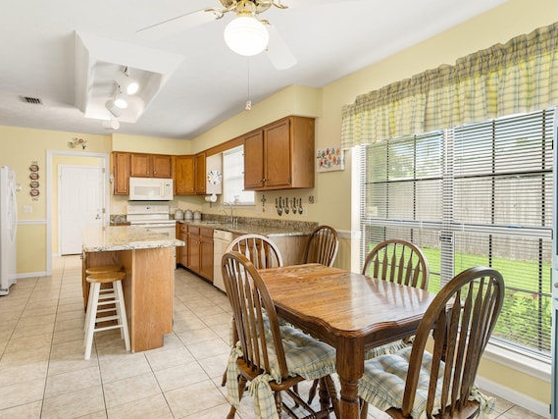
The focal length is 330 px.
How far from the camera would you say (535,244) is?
1975mm

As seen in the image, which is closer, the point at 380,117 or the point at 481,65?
the point at 481,65

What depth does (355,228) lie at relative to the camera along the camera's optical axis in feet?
10.5

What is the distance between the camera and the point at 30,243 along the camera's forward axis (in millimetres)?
5531

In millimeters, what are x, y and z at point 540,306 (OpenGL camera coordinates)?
(1578, -585, -1968)

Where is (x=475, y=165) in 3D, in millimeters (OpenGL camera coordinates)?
(1351, 304, -2259)

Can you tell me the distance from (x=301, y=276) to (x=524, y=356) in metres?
1.44

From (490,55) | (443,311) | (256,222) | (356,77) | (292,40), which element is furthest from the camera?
(256,222)

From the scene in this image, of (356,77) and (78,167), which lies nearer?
(356,77)

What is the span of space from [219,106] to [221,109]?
133mm

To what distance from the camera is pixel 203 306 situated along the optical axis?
3.90m

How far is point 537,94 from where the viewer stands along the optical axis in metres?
1.81

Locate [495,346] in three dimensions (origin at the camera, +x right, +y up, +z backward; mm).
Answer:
(1418, -898, -2142)

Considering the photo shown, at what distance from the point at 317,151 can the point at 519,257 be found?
6.94 ft

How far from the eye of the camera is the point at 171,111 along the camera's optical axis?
455 centimetres

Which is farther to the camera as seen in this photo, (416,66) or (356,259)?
(356,259)

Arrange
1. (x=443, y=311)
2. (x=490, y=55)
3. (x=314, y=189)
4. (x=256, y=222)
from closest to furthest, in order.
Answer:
1. (x=443, y=311)
2. (x=490, y=55)
3. (x=314, y=189)
4. (x=256, y=222)

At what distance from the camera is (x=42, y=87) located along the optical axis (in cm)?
363

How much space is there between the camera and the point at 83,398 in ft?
6.79

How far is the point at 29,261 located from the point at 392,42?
614cm

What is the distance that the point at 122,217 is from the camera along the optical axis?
6.25 metres

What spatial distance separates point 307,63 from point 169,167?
421cm

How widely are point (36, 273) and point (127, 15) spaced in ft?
16.5
